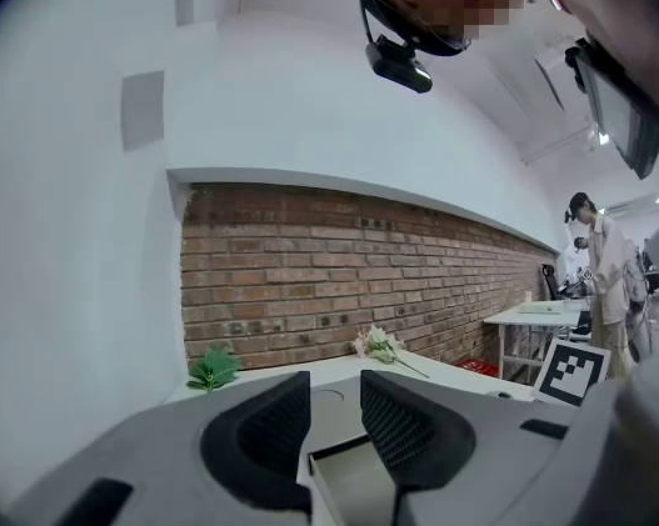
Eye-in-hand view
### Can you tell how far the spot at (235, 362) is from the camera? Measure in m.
Roughly 0.482m from the viewpoint.

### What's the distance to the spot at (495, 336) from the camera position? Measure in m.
Around 1.085m.

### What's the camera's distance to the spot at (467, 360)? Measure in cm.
About 90.9cm.

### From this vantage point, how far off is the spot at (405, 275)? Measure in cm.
It's 86.5cm away.

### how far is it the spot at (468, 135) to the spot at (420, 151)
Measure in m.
0.886m

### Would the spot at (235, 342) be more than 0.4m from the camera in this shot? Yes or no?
yes

